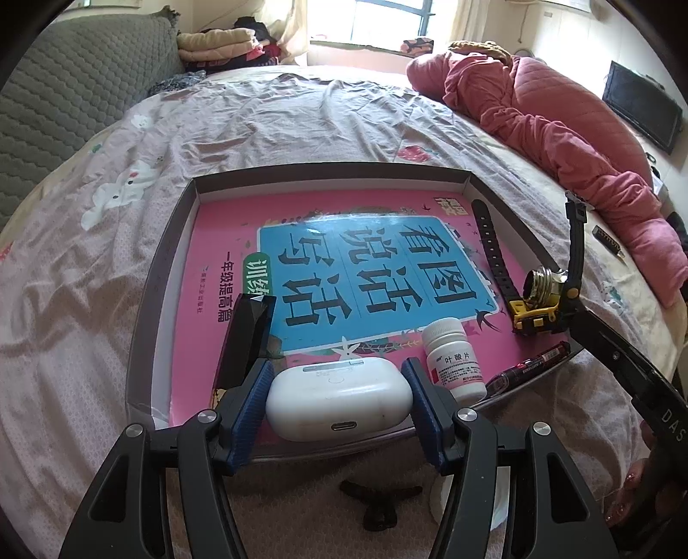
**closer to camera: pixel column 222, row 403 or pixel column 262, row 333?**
Pixel column 222, row 403.

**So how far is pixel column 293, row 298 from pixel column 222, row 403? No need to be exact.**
92 millimeters.

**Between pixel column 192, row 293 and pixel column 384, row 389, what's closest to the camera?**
Pixel column 384, row 389.

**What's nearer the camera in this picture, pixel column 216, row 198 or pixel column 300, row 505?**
Pixel column 300, row 505.

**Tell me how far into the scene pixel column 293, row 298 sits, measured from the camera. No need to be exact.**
167 millimeters.

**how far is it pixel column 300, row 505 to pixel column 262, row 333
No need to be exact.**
92 millimeters.

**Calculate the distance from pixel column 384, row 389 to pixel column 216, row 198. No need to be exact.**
223 millimeters.

